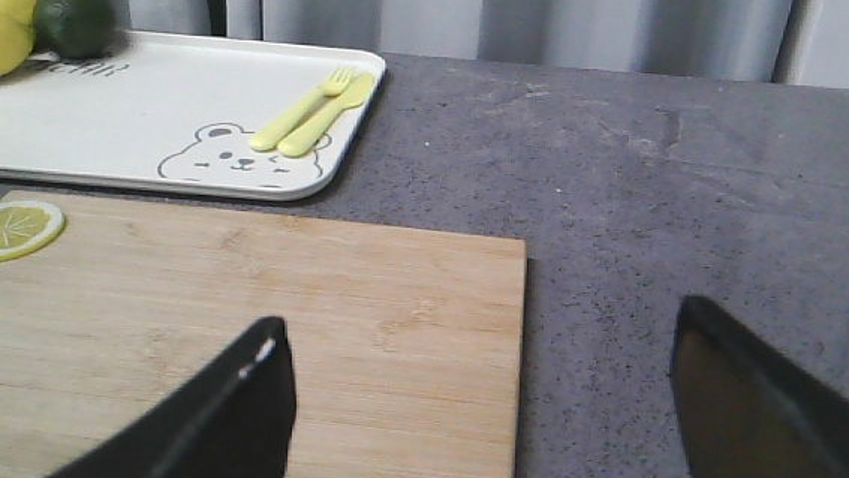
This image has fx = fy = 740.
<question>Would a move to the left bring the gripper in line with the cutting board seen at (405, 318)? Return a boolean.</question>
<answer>True</answer>
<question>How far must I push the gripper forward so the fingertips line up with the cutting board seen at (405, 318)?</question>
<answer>Approximately 232 mm.</answer>
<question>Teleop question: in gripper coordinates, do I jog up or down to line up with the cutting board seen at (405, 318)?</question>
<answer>Down.</answer>
